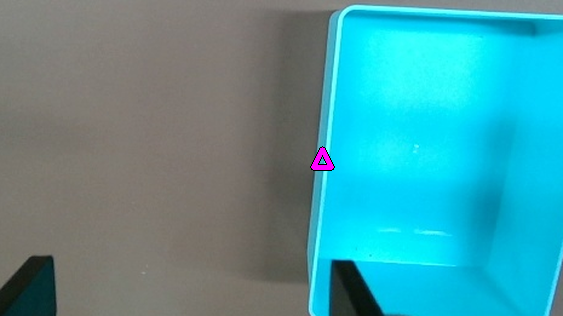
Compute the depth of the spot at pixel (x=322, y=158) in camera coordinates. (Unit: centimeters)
44.7 cm

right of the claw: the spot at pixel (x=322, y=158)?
yes

